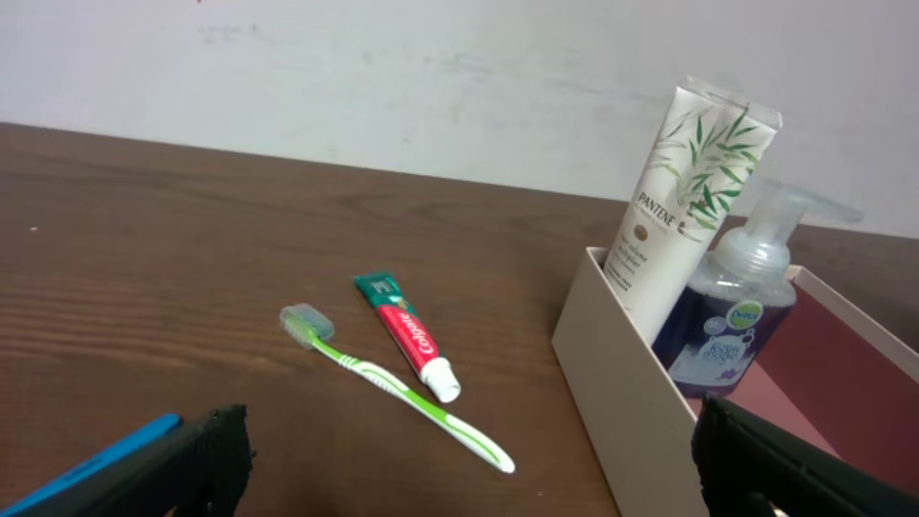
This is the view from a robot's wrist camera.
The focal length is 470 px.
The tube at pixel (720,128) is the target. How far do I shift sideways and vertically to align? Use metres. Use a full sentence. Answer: Getting the TCP in line with the tube at pixel (720,128) takes 0.133 meters right and 0.028 meters up.
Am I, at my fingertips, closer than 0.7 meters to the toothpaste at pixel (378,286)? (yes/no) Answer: yes
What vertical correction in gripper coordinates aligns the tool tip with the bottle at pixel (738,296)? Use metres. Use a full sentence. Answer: The up/down move of the end effector in its own frame that lines it up with the bottle at pixel (738,296) is 0.080 meters down.
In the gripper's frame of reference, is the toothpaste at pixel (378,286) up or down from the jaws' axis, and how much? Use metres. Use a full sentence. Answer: In gripper coordinates, the vertical correction needed to align with the toothpaste at pixel (378,286) is 0.113 meters down.
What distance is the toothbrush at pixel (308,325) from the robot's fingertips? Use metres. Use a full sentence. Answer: The distance from the fingertips to the toothbrush at pixel (308,325) is 0.255 meters.
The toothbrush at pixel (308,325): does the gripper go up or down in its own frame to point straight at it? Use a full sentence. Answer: To aim directly at the toothbrush at pixel (308,325), the end effector must shift, in its own frame, down.
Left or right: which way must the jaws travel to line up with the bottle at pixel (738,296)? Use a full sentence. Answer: From the hand's current position, the bottle at pixel (738,296) is to the right.
